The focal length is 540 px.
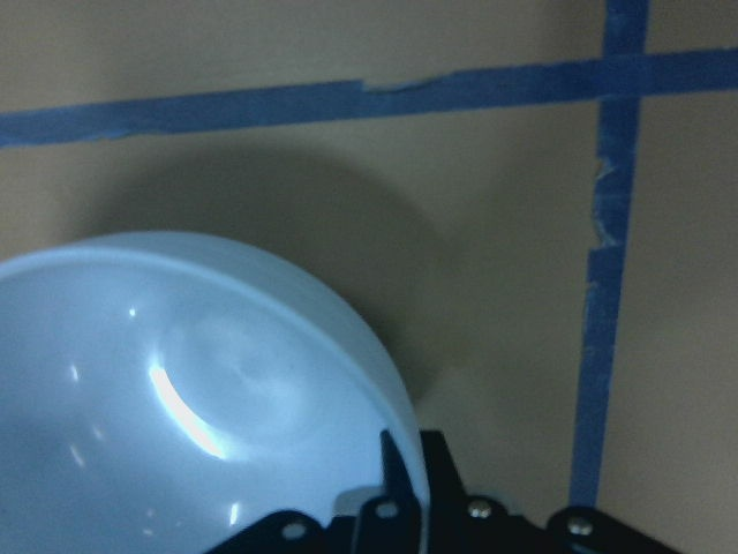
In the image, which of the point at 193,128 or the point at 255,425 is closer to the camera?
the point at 193,128

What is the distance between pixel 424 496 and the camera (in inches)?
4.54

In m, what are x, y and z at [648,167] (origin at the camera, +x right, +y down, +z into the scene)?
(0.074, -0.030, 0.148)

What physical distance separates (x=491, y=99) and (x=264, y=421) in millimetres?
127

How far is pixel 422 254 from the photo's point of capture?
0.544 ft

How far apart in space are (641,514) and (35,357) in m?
0.22

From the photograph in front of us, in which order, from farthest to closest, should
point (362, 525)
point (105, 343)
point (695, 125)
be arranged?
point (105, 343), point (695, 125), point (362, 525)

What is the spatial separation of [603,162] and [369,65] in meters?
0.07

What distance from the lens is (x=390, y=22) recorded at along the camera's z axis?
138mm

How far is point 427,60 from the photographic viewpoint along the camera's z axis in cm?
14.1

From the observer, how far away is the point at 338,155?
15.4cm

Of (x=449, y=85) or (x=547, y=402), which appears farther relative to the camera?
(x=547, y=402)

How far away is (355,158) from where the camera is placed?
15.5 centimetres

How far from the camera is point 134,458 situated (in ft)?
0.60

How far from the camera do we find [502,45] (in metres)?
0.14

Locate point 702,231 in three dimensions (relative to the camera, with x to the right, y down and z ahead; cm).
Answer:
(9.4, -1.3, 15.5)

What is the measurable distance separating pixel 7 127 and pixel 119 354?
0.249 ft

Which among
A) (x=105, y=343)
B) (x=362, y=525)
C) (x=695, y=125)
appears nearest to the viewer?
(x=362, y=525)

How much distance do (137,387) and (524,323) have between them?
0.13m

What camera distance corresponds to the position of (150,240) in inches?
5.50

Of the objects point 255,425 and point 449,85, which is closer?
point 449,85

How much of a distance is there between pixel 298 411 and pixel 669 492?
0.462 feet

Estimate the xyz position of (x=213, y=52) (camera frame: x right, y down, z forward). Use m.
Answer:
(-0.044, -0.060, 0.145)
